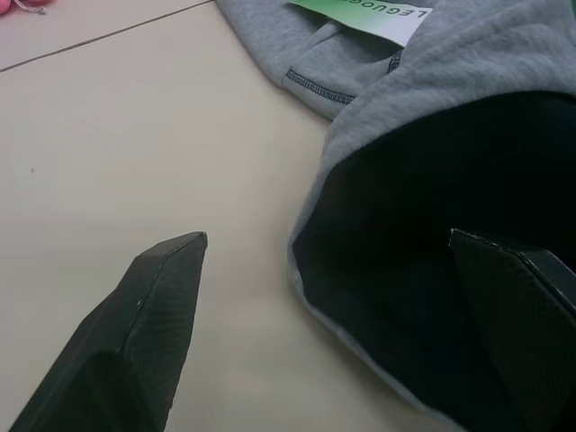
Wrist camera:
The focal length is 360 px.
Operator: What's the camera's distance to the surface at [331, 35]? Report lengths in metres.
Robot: 0.226
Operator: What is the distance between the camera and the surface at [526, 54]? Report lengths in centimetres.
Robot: 9.6
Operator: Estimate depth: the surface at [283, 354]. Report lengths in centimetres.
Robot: 13.0
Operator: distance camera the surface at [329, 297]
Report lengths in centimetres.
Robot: 12.7
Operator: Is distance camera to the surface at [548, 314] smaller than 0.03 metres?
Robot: no
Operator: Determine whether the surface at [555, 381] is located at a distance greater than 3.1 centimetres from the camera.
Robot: yes
